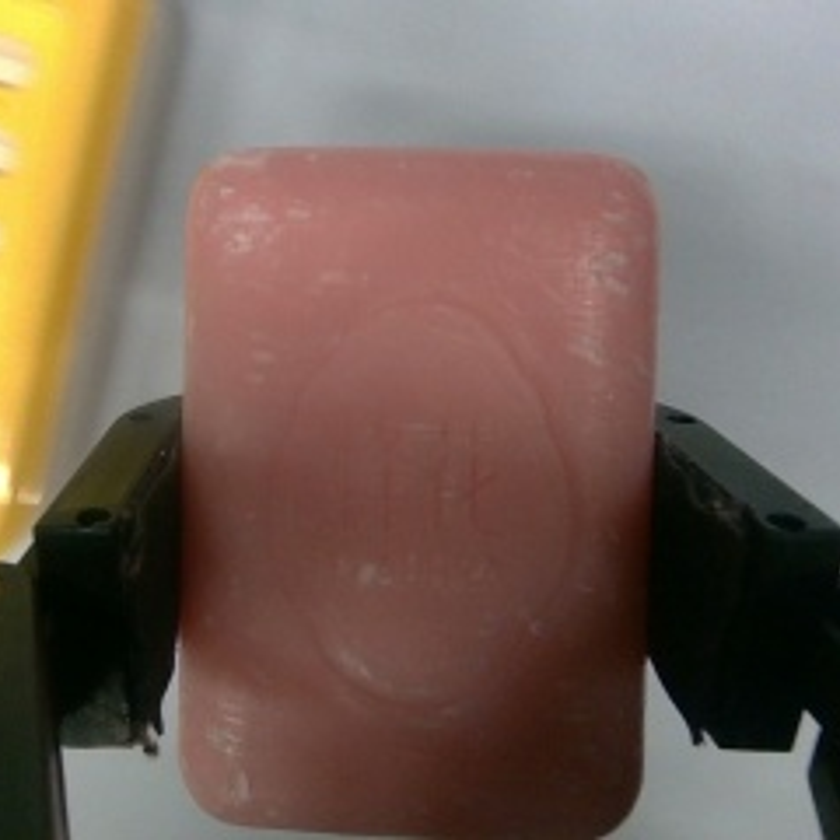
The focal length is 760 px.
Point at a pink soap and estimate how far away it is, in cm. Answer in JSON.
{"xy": [418, 477], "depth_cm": 7.1}
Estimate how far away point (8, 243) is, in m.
0.151
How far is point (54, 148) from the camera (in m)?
0.126
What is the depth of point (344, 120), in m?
0.157
